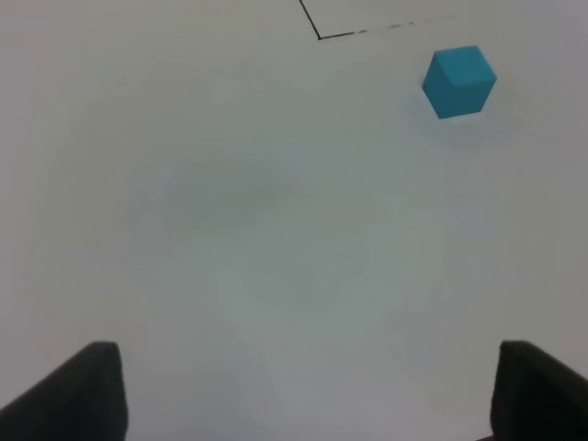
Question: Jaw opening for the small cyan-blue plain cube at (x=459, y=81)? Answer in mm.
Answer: 58 mm

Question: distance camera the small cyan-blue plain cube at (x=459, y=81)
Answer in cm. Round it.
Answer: 44 cm

